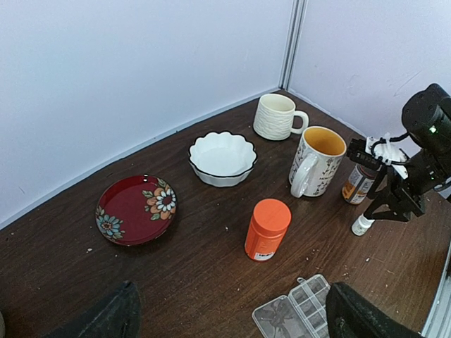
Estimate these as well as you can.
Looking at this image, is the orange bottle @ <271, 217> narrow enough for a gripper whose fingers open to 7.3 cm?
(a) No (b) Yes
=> (b) Yes
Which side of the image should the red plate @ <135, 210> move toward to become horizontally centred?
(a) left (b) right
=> (b) right
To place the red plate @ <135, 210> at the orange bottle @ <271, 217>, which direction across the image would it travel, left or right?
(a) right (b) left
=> (a) right
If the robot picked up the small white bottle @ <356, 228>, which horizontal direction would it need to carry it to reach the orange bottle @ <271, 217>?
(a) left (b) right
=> (a) left
